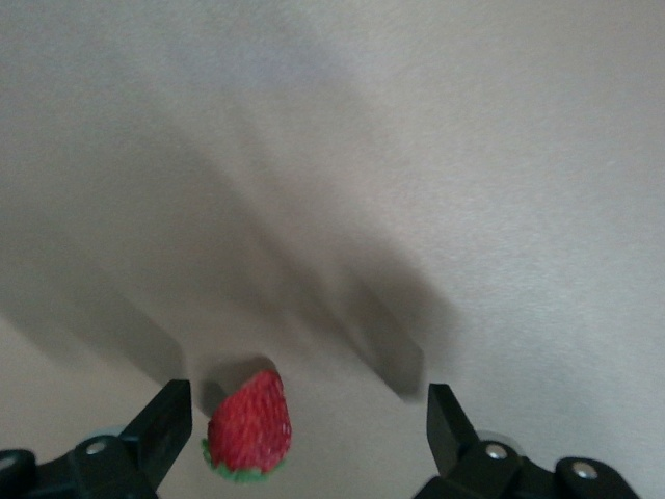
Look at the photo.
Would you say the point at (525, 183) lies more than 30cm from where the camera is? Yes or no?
no
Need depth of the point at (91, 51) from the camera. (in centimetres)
It's about 12.4cm away.
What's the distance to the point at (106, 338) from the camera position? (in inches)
About 5.9in.
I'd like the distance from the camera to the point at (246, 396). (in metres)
Looks like 0.140m.
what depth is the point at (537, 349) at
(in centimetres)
It's about 14.8cm away.
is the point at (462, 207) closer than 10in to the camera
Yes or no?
yes
